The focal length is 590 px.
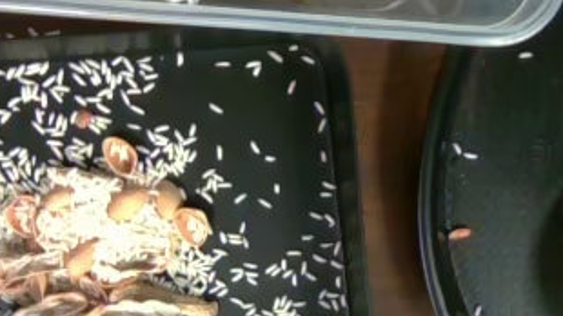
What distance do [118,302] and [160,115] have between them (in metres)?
0.088

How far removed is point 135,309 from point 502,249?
0.581ft

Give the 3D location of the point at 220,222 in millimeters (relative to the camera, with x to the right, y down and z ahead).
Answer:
(-27, 31, 286)

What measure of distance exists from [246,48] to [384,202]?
94 mm

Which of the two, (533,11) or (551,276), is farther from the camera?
(551,276)

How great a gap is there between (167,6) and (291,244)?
144mm

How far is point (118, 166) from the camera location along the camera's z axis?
11.02 inches

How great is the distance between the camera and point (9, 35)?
277 millimetres

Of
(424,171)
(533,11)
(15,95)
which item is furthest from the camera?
(15,95)

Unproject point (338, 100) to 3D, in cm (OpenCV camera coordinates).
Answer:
(2.7, -2.6, 27.0)

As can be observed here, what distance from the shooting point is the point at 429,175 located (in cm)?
26.1

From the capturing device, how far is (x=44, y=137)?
0.283 m

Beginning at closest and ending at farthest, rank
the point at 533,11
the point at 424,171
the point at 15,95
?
the point at 533,11 < the point at 424,171 < the point at 15,95

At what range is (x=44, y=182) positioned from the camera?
0.286m

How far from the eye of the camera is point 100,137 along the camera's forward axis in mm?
281

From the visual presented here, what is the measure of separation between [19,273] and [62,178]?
0.049m

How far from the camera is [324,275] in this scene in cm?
28.8

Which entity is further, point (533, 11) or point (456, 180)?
point (456, 180)

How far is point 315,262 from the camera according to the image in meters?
0.287

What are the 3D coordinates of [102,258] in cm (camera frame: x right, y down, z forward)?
(-7.9, 4.6, 28.4)

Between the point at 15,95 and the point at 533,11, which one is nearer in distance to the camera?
the point at 533,11

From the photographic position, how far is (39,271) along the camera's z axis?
0.289 metres

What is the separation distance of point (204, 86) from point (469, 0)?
0.121 metres
